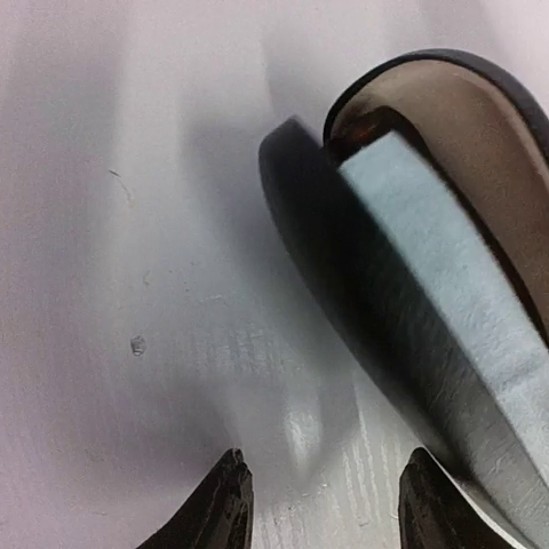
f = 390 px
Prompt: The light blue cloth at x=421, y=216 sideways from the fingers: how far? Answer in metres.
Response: right by 0.015

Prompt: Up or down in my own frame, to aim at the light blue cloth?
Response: up

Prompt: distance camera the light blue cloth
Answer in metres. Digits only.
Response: 0.061

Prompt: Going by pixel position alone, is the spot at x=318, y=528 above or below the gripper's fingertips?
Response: below

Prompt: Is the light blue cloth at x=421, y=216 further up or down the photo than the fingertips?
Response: up

